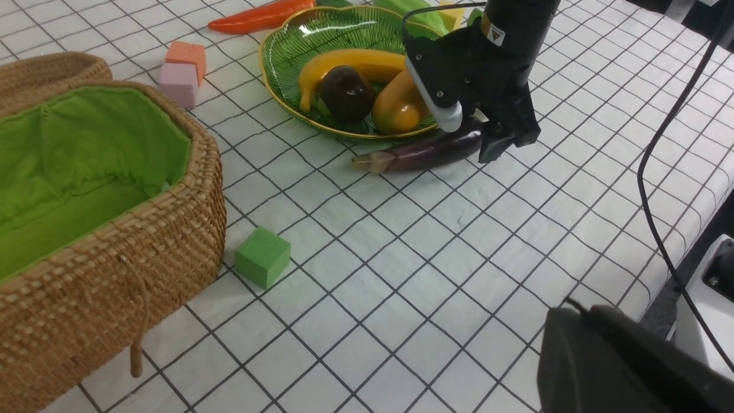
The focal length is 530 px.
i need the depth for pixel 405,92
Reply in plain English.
The range from the camera to pixel 405,92 is 58.5 centimetres.
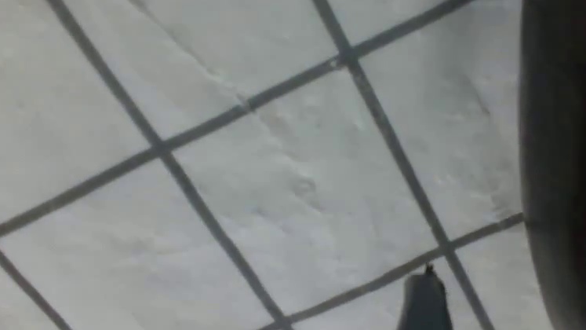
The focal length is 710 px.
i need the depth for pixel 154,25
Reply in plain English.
The range from the camera to pixel 154,25 is 12.4 centimetres.
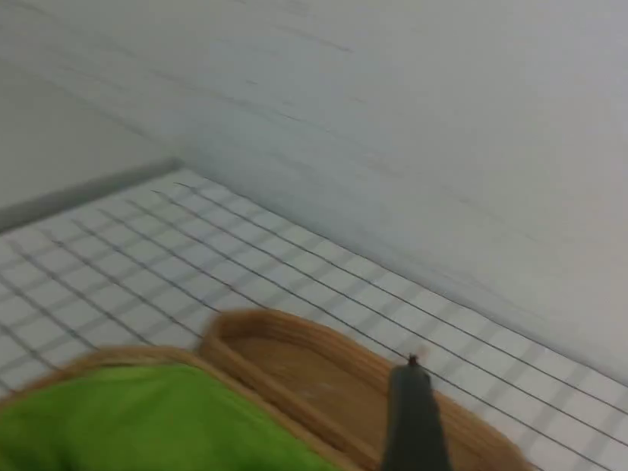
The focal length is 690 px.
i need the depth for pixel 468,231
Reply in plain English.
The range from the camera to pixel 468,231 is 69.2 centimetres.
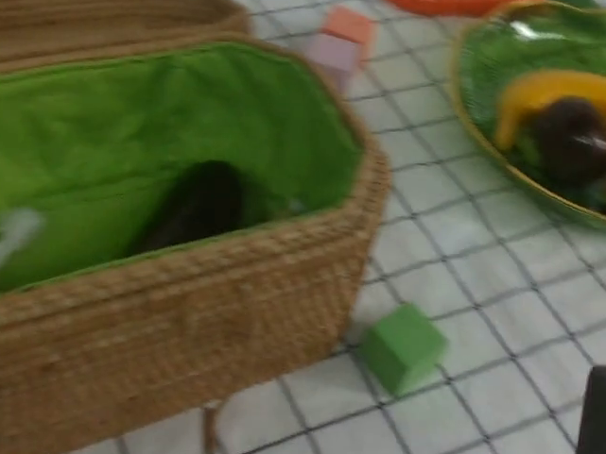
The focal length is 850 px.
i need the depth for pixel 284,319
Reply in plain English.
The range from the camera to pixel 284,319 is 44.4 centimetres.
